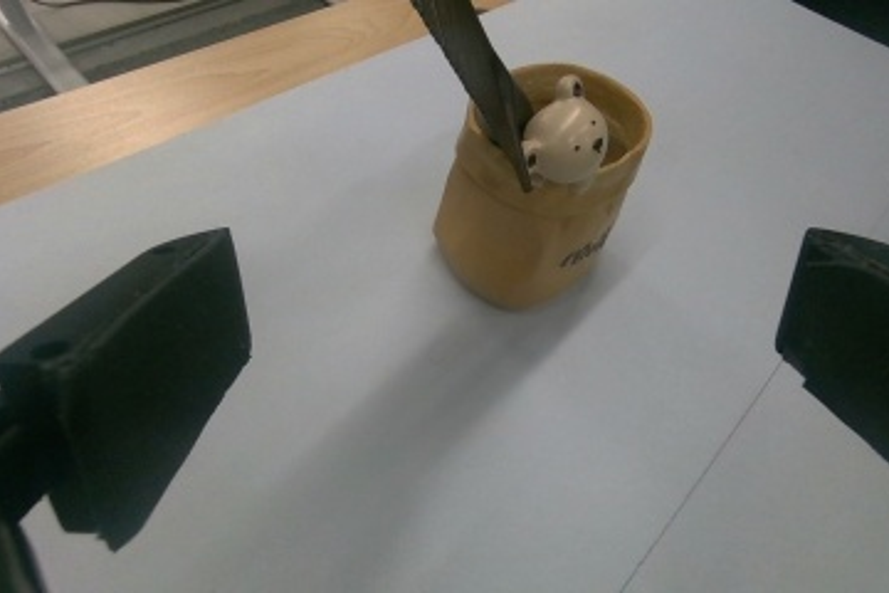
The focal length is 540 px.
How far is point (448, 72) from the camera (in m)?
0.350
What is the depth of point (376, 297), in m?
0.241
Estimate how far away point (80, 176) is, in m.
0.259
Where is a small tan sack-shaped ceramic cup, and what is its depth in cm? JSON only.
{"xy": [519, 240], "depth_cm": 21.1}
